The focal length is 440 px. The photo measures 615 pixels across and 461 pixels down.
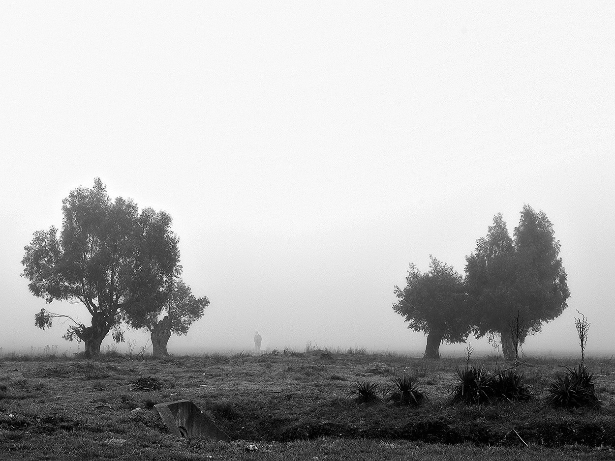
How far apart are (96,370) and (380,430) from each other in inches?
613

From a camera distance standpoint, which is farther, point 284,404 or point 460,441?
point 284,404

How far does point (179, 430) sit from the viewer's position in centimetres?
1146

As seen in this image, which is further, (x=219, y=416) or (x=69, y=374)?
(x=69, y=374)

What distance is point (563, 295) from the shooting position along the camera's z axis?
3753cm

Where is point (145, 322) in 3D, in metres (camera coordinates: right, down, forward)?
(-12.87, 7.28, 35.09)

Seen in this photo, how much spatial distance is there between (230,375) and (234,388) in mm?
4785

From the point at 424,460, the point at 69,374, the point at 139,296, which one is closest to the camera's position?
the point at 424,460

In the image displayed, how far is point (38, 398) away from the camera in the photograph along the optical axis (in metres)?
14.1

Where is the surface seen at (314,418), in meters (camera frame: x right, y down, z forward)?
(0.19, 5.28, 12.37)

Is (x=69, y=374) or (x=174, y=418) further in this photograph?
(x=69, y=374)

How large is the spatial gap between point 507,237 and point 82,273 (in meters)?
34.7

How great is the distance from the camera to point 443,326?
39.9 m

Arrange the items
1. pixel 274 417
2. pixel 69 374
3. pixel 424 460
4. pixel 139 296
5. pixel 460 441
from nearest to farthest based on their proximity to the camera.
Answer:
pixel 424 460 → pixel 460 441 → pixel 274 417 → pixel 69 374 → pixel 139 296

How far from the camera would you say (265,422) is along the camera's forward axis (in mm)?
12719

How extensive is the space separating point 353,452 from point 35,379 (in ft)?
50.6

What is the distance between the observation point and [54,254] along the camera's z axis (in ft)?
110

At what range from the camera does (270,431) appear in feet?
40.1

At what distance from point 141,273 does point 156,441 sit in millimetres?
25520

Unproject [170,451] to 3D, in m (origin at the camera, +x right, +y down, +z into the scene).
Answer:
(-2.75, 4.47, 8.91)

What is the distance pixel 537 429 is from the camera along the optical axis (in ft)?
33.5

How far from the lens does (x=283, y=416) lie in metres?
12.8

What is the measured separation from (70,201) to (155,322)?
44.1ft
